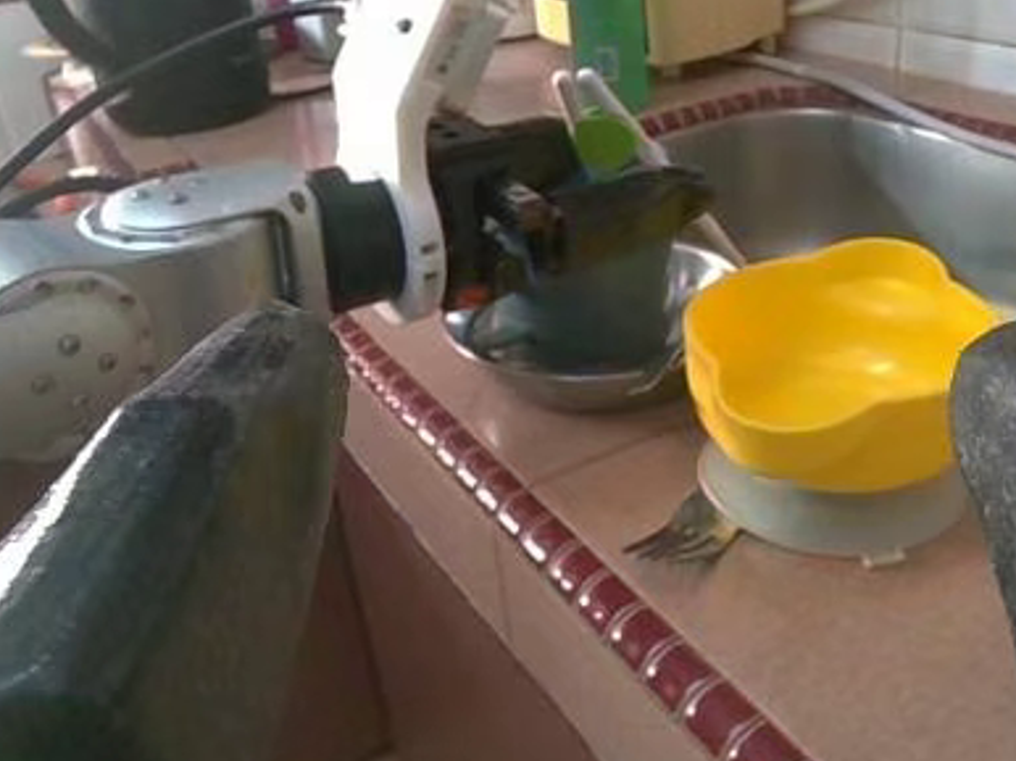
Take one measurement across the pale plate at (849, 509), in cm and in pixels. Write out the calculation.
Physical size ≈ 8.7 cm
Opposite edges: (700, 492), (951, 522)
Size in pixels = √((951 − 700)² + (522 − 492)²) = 253 px
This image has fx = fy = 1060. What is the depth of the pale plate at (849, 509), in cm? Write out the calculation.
Depth = focal length × physical size / size in pixels = 1060 × 8.7 / 253 = 36.5 cm
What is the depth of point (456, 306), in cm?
35.8
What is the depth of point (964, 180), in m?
0.78
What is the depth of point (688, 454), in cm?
42.2
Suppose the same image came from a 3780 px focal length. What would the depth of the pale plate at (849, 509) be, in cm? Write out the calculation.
Depth = focal length × physical size / size in pixels = 3780 × 8.7 / 253 = 130.0 cm
